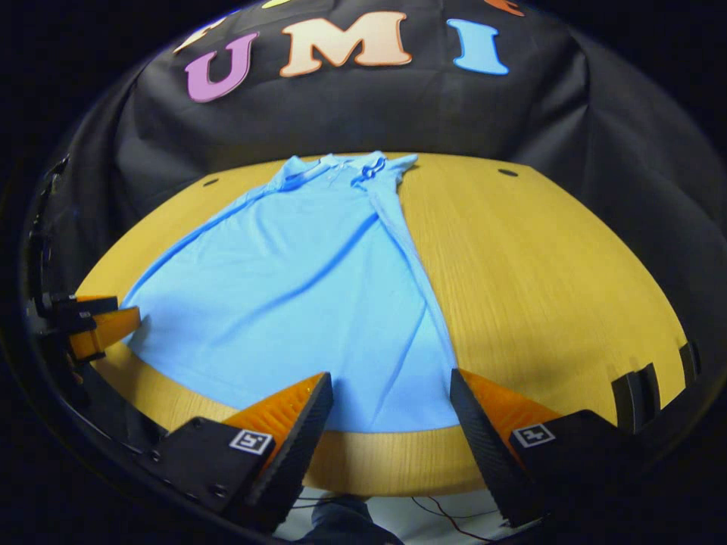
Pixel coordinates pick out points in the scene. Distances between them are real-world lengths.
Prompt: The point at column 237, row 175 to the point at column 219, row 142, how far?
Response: About 182 mm

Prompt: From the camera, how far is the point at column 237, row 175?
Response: About 588 mm

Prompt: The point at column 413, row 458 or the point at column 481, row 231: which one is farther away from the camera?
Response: The point at column 481, row 231

